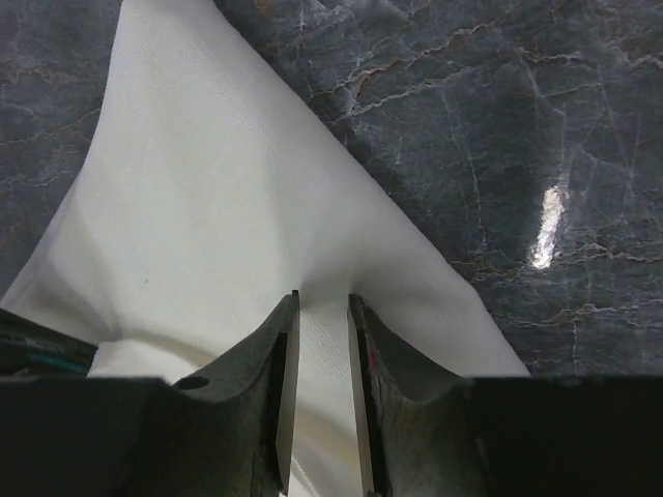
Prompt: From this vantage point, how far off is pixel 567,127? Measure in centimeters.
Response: 11.3 cm.

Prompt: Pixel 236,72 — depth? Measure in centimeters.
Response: 14.2 cm.

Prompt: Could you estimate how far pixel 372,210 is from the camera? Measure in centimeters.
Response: 13.8 cm.

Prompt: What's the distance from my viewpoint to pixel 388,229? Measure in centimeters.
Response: 13.8 cm.

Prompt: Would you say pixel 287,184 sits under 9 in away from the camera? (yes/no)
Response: Yes.

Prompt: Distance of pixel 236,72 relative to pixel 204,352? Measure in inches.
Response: 4.8 in.

